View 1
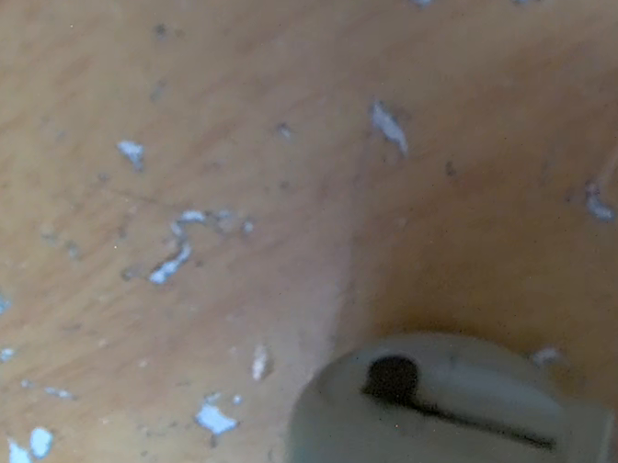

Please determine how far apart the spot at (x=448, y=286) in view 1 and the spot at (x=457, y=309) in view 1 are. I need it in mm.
The distance is about 4 millimetres.
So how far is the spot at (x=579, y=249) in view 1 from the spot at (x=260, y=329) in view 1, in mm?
Somewhere around 48 millimetres.
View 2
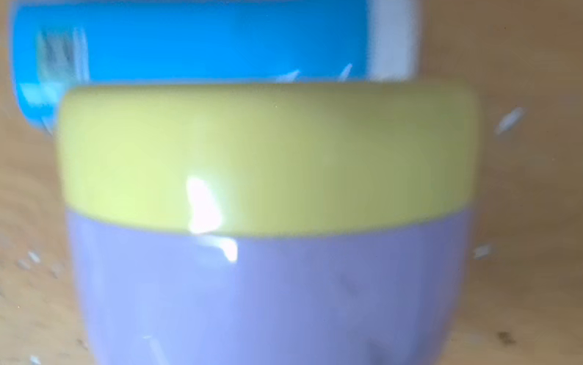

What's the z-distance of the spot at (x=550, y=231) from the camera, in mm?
Depth: 193 millimetres.
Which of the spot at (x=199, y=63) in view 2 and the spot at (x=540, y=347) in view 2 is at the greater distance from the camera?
Looks like the spot at (x=540, y=347) in view 2.
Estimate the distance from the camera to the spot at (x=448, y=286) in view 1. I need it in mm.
The spot at (x=448, y=286) in view 1 sits about 83 millimetres away.
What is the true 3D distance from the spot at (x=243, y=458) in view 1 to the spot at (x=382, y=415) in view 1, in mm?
Around 44 millimetres, point to point.
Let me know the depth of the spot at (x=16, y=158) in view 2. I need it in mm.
Roughly 172 millimetres from the viewpoint.
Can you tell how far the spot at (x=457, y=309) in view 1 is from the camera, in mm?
Close to 84 millimetres.
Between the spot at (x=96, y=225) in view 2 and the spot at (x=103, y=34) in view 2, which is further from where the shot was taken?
It's the spot at (x=103, y=34) in view 2.
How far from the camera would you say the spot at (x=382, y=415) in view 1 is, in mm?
About 70 millimetres from the camera.
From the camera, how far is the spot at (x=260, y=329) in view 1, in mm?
Depth: 96 millimetres.
